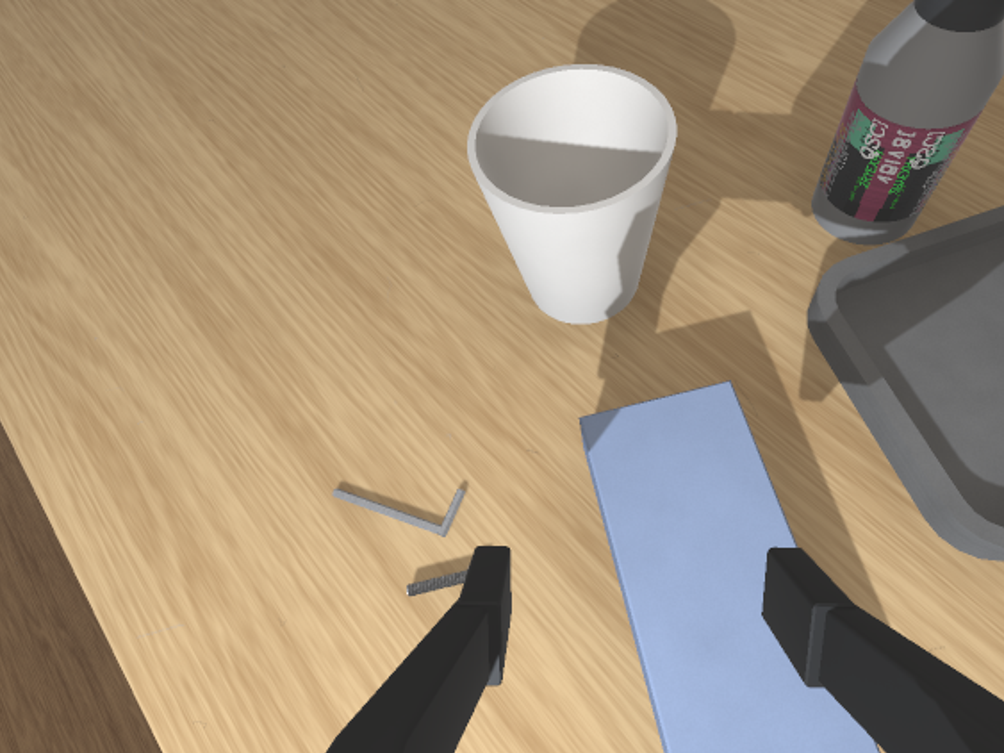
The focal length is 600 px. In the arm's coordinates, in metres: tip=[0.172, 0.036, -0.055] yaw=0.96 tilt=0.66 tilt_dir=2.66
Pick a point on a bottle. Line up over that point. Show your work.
Bottle: at (910, 116)
Going straight down, the gripper lands at: (634, 604)
Gap right in the image ≈ 0.110 m
Gap up in the image ≈ 0.169 m
Image right, in the arm's axes = (cos(yaw), sin(yaw)) = (cos(0.96), sin(0.96)) = (0.574, 0.819)
Image up, in the arm's axes = (-sin(yaw), cos(yaw)) = (-0.819, 0.574)
Move = gap right * image right + gap up * image up = 0.110 * (0.574, 0.819) + 0.169 * (-0.819, 0.574) = (-0.075, 0.187) m
Target = tip + move = (0.172, 0.036) + (-0.075, 0.187) = (0.097, 0.223) m
Distance to move = sqrt((-0.075)^2 + 0.187^2) = 0.201 m
Lined up already (within 0.02 m)? 0.201 >= 0.02, so no
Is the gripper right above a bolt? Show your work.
Bolt: at (436, 584)
Going straight down, the gripper lands at: (634, 604)
Gap right in the image ≈ -0.075 m
Gap up in the image ≈ 0.012 m
Image right, in the arm's axes = (cos(yaw), sin(yaw)) = (cos(0.96), sin(0.96)) = (0.574, 0.819)
Image up, in the arm's axes = (-sin(yaw), cos(yaw)) = (-0.819, 0.574)
Move = gap right * image right + gap up * image up = -0.075 * (0.574, 0.819) + 0.012 * (-0.819, 0.574) = (-0.053, -0.055) m
Target = tip + move = (0.172, 0.036) + (-0.053, -0.055) = (0.119, -0.019) m
Distance to move = sqrt((-0.053)^2 + (-0.055)^2) = 0.076 m
Lined up (within 0.02 m)? 0.076 >= 0.02, so no
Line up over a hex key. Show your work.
Hex key: at (405, 516)
Going straight down, the gripper lands at: (634, 604)
Gap right in the image ≈ -0.091 m
Gap up in the image ≈ 0.040 m
Image right, in the arm's axes = (cos(yaw), sin(yaw)) = (cos(0.96), sin(0.96)) = (0.574, 0.819)
Image up, in the arm's axes = (-sin(yaw), cos(yaw)) = (-0.819, 0.574)
Move = gap right * image right + gap up * image up = -0.091 * (0.574, 0.819) + 0.040 * (-0.819, 0.574) = (-0.085, -0.052) m
Target = tip + move = (0.172, 0.036) + (-0.085, -0.052) = (0.087, -0.016) m
Distance to move = sqrt((-0.085)^2 + (-0.052)^2) = 0.100 m
Lined up already (within 0.02 m)? 0.100 >= 0.02, so no
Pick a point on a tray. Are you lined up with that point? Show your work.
Tray: at (994, 366)
Going straight down, the gripper lands at: (634, 604)
Gap right in the image ≈ 0.153 m
Gap up in the image ≈ 0.097 m
Image right, in the arm's axes = (cos(yaw), sin(yaw)) = (cos(0.96), sin(0.96)) = (0.574, 0.819)
Image up, in the arm's axes = (-sin(yaw), cos(yaw)) = (-0.819, 0.574)
Move = gap right * image right + gap up * image up = 0.153 * (0.574, 0.819) + 0.097 * (-0.819, 0.574) = (0.008, 0.181) m
Target = tip + move = (0.172, 0.036) + (0.008, 0.181) = (0.180, 0.217) m
Distance to move = sqrt(0.008^2 + 0.181^2) = 0.181 m
Lined up (within 0.02 m)? 0.181 >= 0.02, so no
